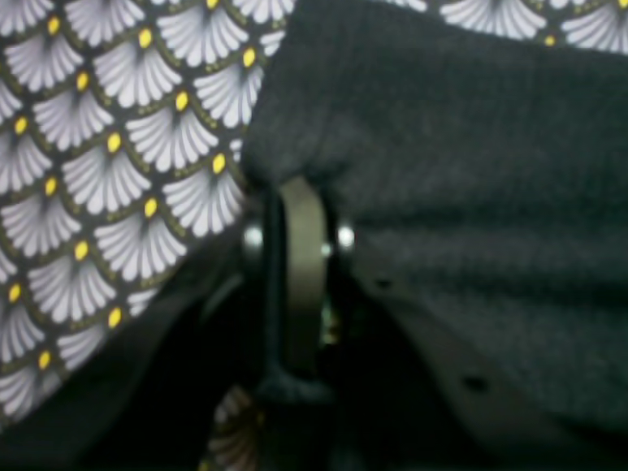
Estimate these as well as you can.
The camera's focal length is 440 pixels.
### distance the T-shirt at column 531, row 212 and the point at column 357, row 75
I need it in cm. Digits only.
7

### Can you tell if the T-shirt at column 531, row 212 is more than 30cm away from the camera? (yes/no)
No.

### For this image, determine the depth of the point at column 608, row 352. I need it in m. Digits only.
0.12

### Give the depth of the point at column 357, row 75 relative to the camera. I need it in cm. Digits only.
14

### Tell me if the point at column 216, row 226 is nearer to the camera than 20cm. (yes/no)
Yes.

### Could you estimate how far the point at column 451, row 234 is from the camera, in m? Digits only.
0.13

